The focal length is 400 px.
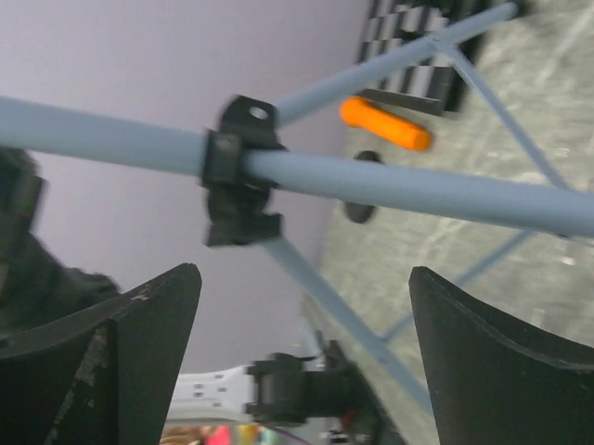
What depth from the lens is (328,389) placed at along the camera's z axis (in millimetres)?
550

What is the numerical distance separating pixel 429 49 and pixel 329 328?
528mm

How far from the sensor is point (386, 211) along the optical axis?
558 mm

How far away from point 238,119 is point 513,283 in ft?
0.883

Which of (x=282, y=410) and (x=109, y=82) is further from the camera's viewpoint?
(x=109, y=82)

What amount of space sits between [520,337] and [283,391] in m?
0.485

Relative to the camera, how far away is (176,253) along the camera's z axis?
77.1 centimetres

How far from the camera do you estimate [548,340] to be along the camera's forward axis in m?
0.075

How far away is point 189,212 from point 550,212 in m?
0.695

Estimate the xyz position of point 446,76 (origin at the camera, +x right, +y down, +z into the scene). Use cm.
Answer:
(16.0, -15.6, 41.9)

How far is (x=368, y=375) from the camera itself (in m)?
0.547

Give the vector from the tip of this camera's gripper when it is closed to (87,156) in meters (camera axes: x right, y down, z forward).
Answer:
(-0.085, -0.044, 0.014)

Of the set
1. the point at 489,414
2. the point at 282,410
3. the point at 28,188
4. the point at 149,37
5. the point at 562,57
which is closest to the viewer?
the point at 489,414

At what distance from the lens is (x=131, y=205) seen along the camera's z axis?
2.403 feet

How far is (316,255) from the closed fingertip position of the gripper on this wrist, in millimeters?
684

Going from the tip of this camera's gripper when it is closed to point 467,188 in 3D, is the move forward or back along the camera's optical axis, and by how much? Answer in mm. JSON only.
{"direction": "back", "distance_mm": 20}

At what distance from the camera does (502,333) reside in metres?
0.079

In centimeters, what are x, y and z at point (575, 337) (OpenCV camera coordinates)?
(19.1, 7.9, 26.3)

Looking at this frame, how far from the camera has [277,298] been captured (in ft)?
2.756

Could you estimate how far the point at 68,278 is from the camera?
0.271 metres

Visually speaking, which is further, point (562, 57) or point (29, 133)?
point (562, 57)

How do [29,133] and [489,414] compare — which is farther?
[29,133]

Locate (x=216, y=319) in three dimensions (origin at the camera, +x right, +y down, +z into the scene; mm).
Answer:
(-161, 195, 821)

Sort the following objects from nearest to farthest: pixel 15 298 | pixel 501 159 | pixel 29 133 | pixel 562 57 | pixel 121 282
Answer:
pixel 29 133, pixel 15 298, pixel 562 57, pixel 501 159, pixel 121 282

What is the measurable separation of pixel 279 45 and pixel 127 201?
1.274ft

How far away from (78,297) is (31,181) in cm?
10.5

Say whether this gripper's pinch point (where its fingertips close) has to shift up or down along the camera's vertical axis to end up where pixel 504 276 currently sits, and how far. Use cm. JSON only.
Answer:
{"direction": "down", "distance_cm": 2.8}
